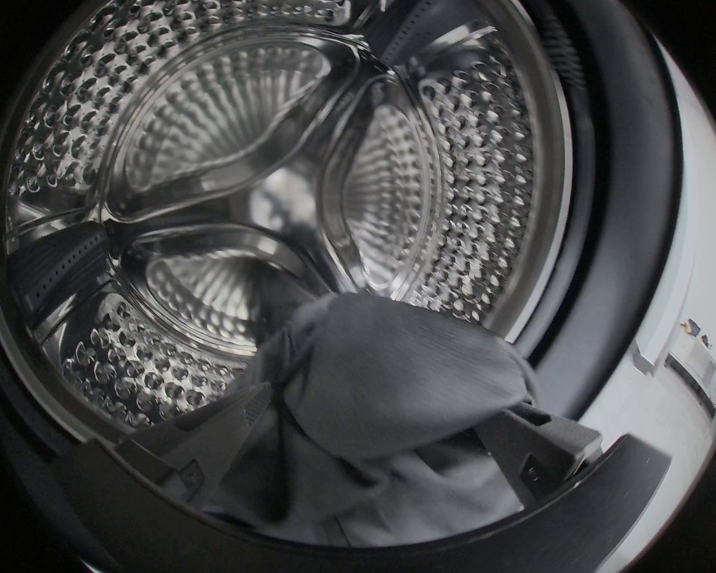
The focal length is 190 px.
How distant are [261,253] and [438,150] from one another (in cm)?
29.2

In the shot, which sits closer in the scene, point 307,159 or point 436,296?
point 307,159

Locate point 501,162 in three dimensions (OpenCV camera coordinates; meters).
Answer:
(0.170, -0.146, 0.171)

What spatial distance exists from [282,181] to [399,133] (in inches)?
8.72

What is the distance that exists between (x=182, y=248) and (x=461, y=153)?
386 millimetres

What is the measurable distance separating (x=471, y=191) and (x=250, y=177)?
278 mm

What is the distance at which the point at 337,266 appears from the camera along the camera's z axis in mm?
268

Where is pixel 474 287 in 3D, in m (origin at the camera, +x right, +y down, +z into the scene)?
(0.160, 0.003, 0.239)

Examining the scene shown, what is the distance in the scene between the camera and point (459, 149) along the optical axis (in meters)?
0.21

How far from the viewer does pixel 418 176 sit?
0.984ft

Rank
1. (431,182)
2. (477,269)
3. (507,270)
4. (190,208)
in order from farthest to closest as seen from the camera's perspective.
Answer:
(431,182), (477,269), (507,270), (190,208)

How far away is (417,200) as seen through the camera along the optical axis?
1.055 ft

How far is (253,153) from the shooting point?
0.17 meters

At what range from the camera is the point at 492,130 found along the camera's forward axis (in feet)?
0.52

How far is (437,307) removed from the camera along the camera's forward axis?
0.28m

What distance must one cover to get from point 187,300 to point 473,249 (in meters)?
0.41

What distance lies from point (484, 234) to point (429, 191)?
123mm

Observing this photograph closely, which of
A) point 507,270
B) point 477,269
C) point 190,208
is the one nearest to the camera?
point 190,208

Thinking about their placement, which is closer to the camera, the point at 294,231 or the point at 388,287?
the point at 294,231

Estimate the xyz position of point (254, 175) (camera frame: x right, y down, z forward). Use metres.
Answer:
(-0.110, -0.118, 0.176)

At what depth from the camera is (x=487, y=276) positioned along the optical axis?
22.5 cm

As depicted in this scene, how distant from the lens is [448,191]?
26.7 centimetres

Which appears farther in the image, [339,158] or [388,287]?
[388,287]
